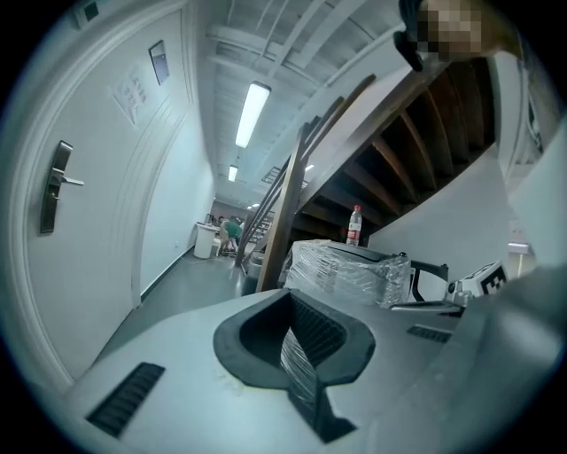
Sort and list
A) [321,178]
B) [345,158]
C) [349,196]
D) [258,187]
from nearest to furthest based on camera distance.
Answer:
[345,158] → [321,178] → [349,196] → [258,187]

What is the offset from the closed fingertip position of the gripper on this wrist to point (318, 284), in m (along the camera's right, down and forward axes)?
(0.152, 0.231, 0.495)

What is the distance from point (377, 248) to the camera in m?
1.61

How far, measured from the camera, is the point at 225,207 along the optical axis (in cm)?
433.8

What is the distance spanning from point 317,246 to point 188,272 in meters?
2.23

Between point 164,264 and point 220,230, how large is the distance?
6.847 feet

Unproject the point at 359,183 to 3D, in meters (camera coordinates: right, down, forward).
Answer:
(0.611, -0.342, 0.999)

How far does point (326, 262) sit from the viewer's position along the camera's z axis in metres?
0.61

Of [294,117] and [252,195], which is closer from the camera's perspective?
[294,117]

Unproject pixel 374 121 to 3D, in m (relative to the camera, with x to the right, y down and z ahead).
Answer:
(0.576, -0.671, 0.641)

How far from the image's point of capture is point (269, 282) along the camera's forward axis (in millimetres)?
1187

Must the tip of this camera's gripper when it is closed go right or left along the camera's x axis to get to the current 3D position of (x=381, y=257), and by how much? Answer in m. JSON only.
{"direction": "right", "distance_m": 0.392}

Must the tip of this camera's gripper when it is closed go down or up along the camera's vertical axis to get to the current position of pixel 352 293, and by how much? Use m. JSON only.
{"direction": "down", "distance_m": 0.227}

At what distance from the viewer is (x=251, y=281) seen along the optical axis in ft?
4.80

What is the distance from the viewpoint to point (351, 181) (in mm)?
992

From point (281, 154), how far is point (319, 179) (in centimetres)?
174.6

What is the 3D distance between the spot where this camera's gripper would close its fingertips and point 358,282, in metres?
0.50

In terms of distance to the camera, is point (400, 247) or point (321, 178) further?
point (400, 247)

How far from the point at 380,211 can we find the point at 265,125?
6.671 feet

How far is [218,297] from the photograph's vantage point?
1.55 m

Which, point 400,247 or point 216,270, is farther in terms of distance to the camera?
point 216,270

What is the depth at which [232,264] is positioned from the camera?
3.01 m

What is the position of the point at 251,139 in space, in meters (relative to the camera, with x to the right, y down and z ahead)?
(-0.624, -1.567, 2.161)

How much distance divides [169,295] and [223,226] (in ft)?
8.15

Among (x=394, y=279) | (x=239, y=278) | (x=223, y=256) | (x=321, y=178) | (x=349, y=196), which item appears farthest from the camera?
(x=223, y=256)

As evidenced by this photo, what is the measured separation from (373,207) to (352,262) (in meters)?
1.21

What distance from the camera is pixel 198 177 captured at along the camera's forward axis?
2.09 meters
